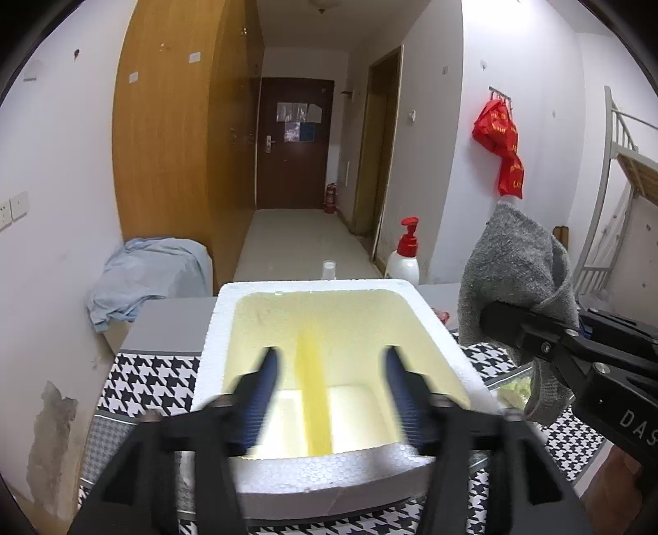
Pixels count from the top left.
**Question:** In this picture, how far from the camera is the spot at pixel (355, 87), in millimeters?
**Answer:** 2431 mm

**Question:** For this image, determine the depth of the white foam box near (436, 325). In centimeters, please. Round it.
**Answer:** 19 cm

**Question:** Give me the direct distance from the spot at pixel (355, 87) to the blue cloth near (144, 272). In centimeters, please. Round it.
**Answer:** 306 cm

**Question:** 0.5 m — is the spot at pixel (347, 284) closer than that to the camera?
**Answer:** Yes

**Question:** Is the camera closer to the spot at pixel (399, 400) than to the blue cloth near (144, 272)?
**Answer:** Yes

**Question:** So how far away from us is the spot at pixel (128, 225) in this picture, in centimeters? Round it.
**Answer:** 107 cm

